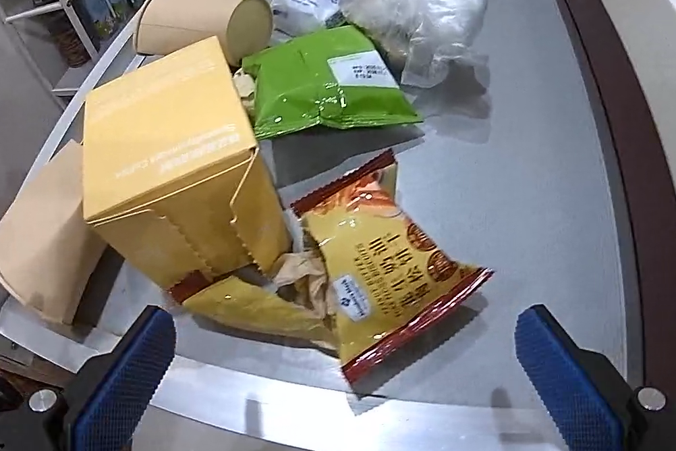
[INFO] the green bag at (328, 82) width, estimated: 3.0 inches.
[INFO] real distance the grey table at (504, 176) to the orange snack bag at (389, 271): 4.0 inches.
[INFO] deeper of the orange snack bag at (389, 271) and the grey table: The grey table.
